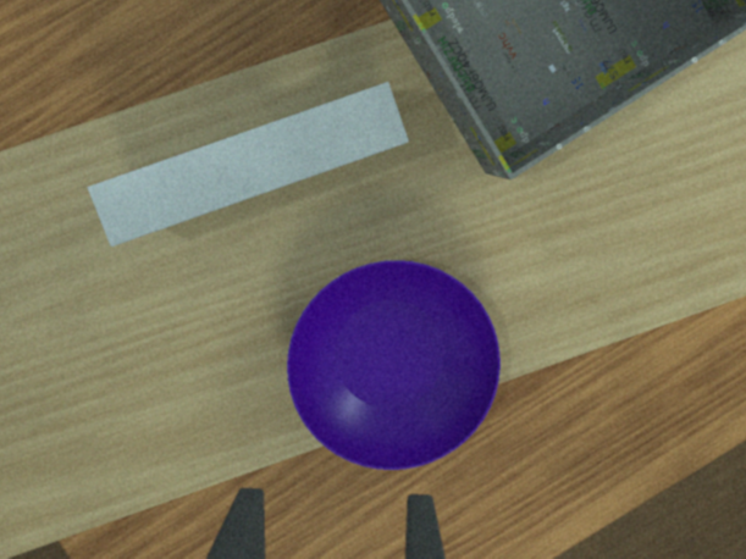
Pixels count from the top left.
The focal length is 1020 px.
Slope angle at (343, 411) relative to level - 38°
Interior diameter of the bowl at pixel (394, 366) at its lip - 117 millimetres
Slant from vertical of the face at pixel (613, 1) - 90°
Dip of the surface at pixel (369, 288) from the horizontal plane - 38°
